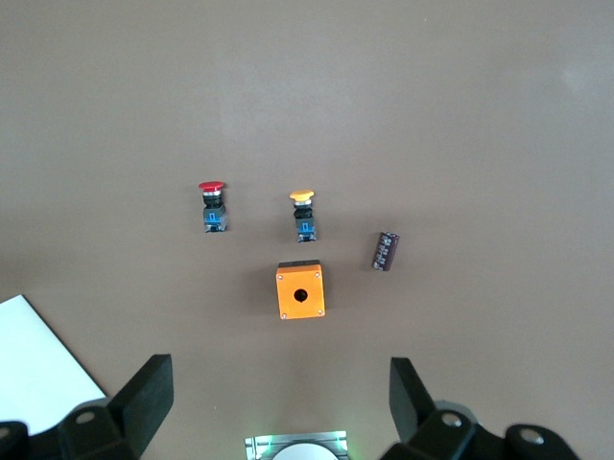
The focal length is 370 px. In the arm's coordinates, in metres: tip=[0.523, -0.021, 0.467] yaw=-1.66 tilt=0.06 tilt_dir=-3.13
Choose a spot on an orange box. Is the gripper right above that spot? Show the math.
Orange box: at (299, 278)
Going straight down, the gripper lands at: (298, 220)
Offset right in the image ≈ 0.002 m
Offset up in the image ≈ -0.088 m
Image right, in the arm's axes = (cos(yaw), sin(yaw)) = (cos(-1.66), sin(-1.66)) = (-0.089, -0.996)
Image up, in the arm's axes = (-sin(yaw), cos(yaw)) = (0.996, -0.089)
Move = offset right * image right + offset up * image up = 0.002 * (-0.089, -0.996) + (-0.088) * (0.996, -0.089) = (-0.088, 0.006) m
New position = tip + move = (0.523, -0.021) + (-0.088, 0.006) = (0.435, -0.015) m
Length of the move = sqrt((-0.088)^2 + 0.006^2) = 0.088 m
Lined up (within 0.02 m)? 0.088 >= 0.02, so no
